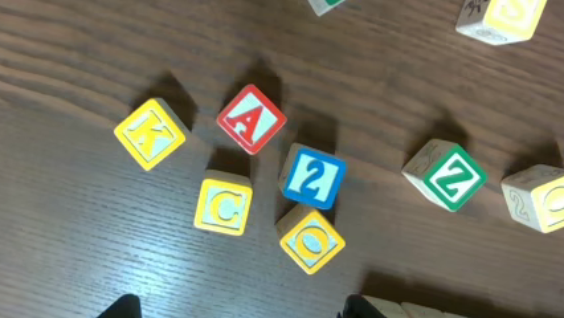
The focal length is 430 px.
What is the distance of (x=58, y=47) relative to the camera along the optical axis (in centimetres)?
24.9

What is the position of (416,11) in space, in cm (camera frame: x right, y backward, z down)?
(8.1, -27.5, -9.0)

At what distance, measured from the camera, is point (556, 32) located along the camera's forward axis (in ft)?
0.946

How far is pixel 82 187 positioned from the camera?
0.864ft

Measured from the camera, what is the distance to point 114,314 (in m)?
0.078

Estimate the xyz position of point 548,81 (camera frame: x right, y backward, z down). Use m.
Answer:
(0.169, -0.292, -0.049)

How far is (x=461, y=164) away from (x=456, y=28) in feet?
0.282

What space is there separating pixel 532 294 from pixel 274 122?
0.735ft

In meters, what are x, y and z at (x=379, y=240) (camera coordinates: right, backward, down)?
(0.064, -0.294, 0.055)

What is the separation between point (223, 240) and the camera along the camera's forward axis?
0.922ft

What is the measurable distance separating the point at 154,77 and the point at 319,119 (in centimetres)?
10.7

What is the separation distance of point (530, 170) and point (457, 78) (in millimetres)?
77

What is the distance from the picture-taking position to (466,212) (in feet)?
0.982

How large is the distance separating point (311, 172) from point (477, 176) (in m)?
0.098

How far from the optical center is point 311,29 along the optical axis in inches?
10.55

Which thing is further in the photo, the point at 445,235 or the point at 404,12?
the point at 445,235

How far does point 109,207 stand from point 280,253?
116 millimetres

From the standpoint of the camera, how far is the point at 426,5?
275mm

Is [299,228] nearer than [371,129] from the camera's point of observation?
Yes

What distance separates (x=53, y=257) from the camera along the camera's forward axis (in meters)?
0.268
